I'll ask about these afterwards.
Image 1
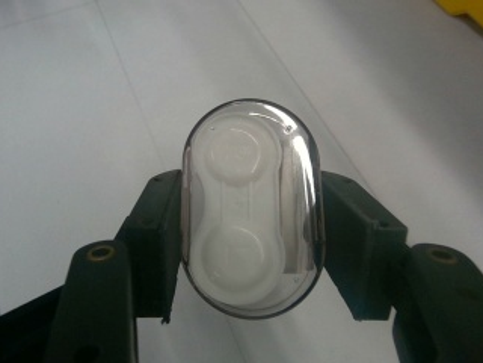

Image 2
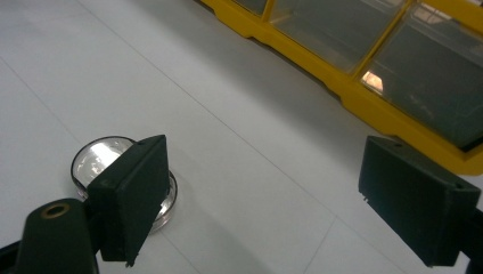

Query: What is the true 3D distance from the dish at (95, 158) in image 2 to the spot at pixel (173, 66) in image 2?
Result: 12.7 centimetres.
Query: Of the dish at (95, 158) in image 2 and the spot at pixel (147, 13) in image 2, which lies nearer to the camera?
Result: The dish at (95, 158) in image 2.
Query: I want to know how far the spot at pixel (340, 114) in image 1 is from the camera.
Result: 19.4 centimetres.
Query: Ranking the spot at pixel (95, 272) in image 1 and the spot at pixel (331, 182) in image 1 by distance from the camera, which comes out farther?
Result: The spot at pixel (331, 182) in image 1.
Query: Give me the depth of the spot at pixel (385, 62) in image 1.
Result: 21.1 centimetres.
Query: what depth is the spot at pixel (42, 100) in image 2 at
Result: 17.8 centimetres.
